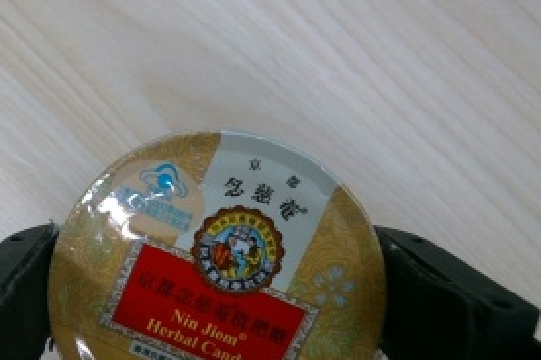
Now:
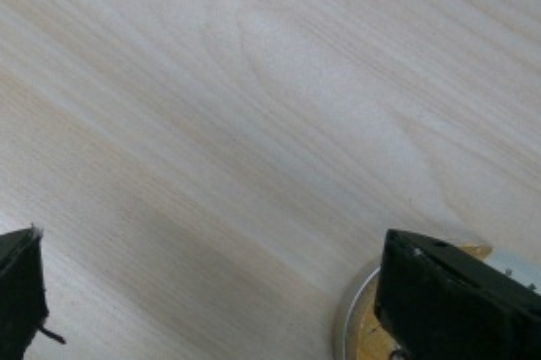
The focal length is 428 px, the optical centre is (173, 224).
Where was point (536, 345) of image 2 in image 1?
on the gripper
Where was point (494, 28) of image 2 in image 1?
out of view
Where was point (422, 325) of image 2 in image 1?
on the gripper
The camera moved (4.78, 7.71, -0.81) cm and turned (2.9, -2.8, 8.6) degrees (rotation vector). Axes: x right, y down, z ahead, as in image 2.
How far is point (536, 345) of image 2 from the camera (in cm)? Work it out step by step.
In image 1: it moves with the camera, so can't triangulate
Depth by eye ≈ 6.2 cm
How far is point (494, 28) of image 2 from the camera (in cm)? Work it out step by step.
In image 1: out of view, so can't triangulate
Depth by eye ≈ 15.7 cm
